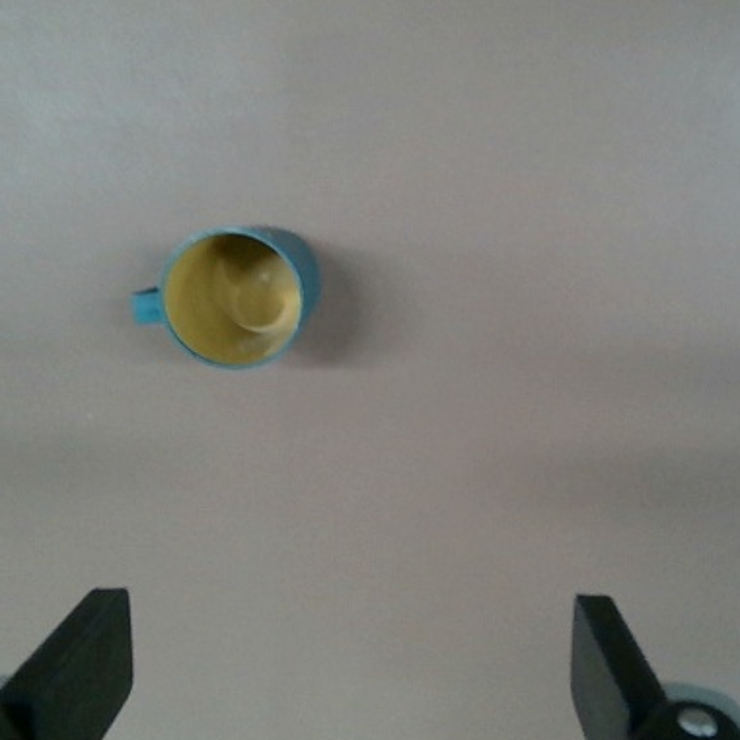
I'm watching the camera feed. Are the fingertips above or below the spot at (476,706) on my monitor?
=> above
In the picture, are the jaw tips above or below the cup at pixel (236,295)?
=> below
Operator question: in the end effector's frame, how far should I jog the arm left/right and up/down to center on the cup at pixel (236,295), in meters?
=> 0.105 m to the left, 0.046 m up
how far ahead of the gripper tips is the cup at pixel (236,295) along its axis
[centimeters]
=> 36.8 cm
